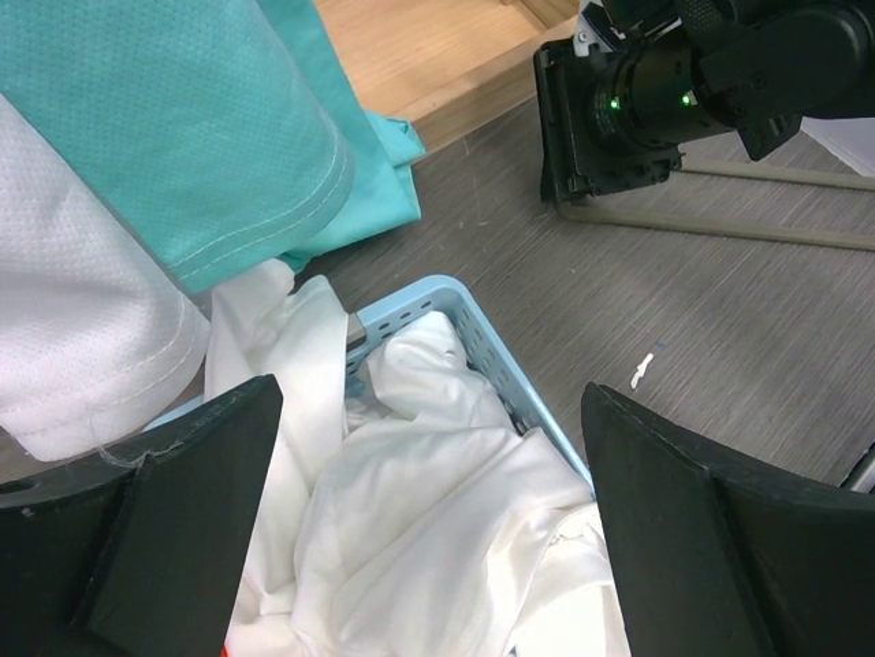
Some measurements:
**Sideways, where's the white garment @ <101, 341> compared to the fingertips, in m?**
left by 0.076

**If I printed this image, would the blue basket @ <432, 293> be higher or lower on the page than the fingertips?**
Higher

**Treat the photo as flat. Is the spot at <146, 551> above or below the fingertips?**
Below

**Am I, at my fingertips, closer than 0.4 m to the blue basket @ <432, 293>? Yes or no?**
Yes

